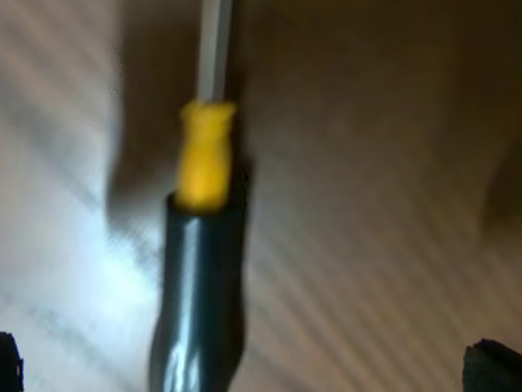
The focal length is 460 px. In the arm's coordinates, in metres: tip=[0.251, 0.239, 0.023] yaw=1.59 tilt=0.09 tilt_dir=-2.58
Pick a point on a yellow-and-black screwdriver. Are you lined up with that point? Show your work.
Yellow-and-black screwdriver: at (198, 337)
Where the gripper would land: (245, 279)
Offset right in the image: about -0.011 m
Offset up in the image: about -0.012 m
Image right, in the arm's axes = (cos(yaw), sin(yaw)) = (cos(1.59), sin(1.59)) = (-0.019, 1.000)
Image up, in the arm's axes = (-sin(yaw), cos(yaw)) = (-1.000, -0.019)
Move = offset right * image right + offset up * image up = -0.011 * (-0.019, 1.000) + (-0.012) * (-1.000, -0.019) = (0.012, -0.011) m
Target = tip + move = (0.251, 0.239) + (0.012, -0.011) = (0.263, 0.228) m
Distance to move = sqrt(0.012^2 + (-0.011)^2) = 0.016 m
Lined up (within 0.02 m)? 0.016 < 0.02, so yes
